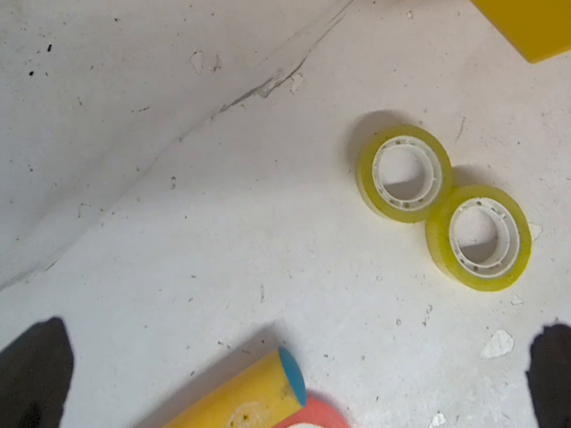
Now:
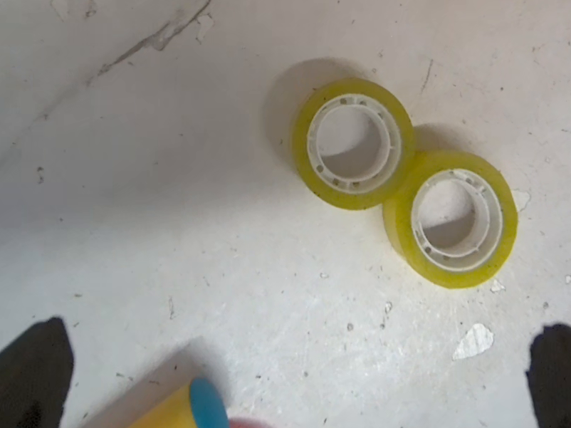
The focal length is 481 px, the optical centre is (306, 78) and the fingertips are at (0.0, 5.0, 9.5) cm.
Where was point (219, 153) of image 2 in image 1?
[303, 175]
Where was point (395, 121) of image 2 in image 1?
[437, 159]
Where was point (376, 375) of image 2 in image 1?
[418, 364]
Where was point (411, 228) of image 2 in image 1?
[449, 243]
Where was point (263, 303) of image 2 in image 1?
[332, 296]
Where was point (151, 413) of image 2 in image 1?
[244, 372]
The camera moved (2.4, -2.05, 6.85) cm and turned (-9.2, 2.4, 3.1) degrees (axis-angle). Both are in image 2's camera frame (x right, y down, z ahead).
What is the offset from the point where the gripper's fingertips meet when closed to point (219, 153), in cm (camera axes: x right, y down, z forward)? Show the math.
In image 1: (303, 175)
Lens distortion: small
Without the rotation = (303, 175) rotated by (9.2, -2.4, -3.1) degrees = (286, 97)
Shift in x = 286 - 219 = 67 px
Pixels from centre = 286 - 306 = -20 px
Depth = (focal length * move right - pixels from centre * move ahead) / shift = (481 * 2.4 - (-20) * 6.85) / 67 = (1154.4 - (-137)) / 67 = 1291.4 / 67 = 19.3 cm
Right of the camera: about -3.5 cm
Down from the camera: about 2.8 cm
From the fingertips = (right, down, depth) - fingertips = (-3.5, 2.8, 19.3) - (0.0, 5.0, 9.5) = (-3.5, -2.2, 9.8) cm
Between the fingers? no
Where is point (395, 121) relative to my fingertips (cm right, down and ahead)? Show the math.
In image 1: (437, 159)
Lens distortion: small, but non-square pixels can throw off triangulation
Depth: about 18.3 cm
Right of the camera = (x - centre x) * depth / focal length = (395 - 306) * 18.3 / 481 = 3.4 cm
Down from the camera = (y - centre y) * depth / focal length = (121 - 78) * 18.3 / 481 = 1.6 cm
From the fingertips = (right, down, depth) - fingertips = (3.4, 1.6, 18.3) - (0.0, 5.0, 9.5) = (3.4, -3.4, 8.8) cm
Between the fingers? no
